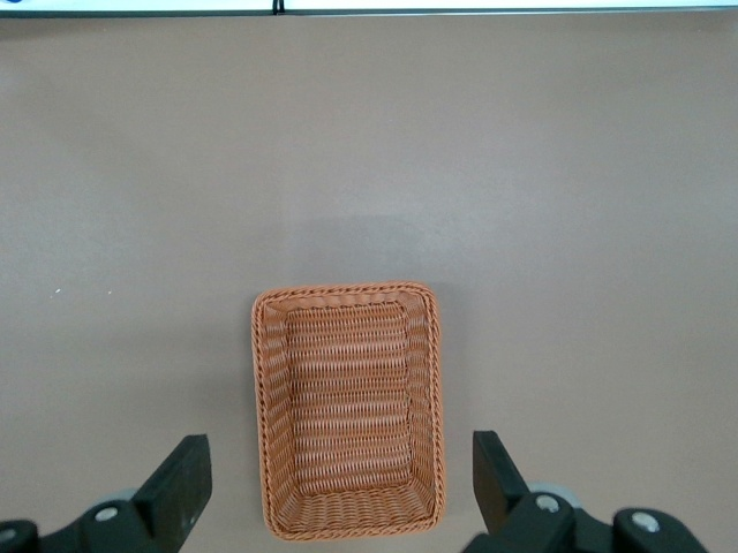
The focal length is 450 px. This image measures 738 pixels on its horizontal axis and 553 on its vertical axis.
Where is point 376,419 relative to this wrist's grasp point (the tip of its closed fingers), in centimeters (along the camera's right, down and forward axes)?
(1.8, 14.7, 48.6)

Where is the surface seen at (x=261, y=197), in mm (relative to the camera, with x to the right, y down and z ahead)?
(-158, -116, 638)

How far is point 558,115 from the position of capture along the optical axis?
64.6 cm

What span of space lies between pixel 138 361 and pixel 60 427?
0.149 metres

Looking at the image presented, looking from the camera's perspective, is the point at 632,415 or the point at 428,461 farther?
the point at 632,415

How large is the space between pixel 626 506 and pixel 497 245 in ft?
1.449

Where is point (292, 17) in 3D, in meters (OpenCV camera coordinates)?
(-0.113, -0.372, 0.631)

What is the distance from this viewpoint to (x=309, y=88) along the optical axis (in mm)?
635

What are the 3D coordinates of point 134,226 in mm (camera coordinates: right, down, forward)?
(-339, -74, 633)

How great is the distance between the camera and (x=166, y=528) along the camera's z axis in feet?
0.385

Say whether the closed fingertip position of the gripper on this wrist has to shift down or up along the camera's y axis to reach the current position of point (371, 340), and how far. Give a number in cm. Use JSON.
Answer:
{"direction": "down", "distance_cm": 3.0}

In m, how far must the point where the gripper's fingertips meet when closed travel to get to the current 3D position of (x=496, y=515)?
0.063

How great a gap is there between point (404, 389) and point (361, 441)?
0.098 meters

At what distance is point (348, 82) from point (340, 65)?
2.7 cm

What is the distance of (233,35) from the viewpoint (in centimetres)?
62.9

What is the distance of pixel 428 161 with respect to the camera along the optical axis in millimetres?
643

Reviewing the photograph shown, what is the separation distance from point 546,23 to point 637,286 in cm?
40.7

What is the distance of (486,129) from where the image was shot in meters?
0.644

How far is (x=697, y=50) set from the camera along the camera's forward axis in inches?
25.50

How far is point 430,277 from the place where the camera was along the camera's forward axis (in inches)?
25.54

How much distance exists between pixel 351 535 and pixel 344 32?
2.284 feet

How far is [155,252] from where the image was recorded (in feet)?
2.084

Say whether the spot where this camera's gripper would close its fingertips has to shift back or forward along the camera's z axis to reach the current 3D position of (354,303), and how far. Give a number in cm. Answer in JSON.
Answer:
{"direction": "forward", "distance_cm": 46.9}
